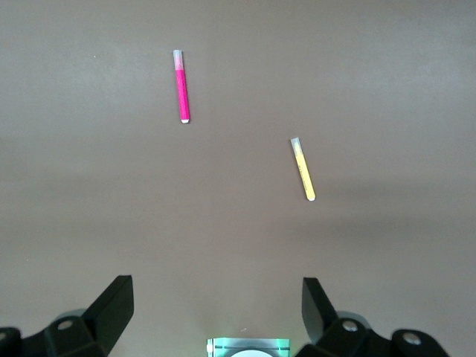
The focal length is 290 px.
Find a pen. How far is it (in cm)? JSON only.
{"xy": [177, 53], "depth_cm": 54.0}
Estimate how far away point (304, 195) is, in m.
0.594
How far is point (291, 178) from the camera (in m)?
0.588
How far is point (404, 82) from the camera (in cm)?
54.2
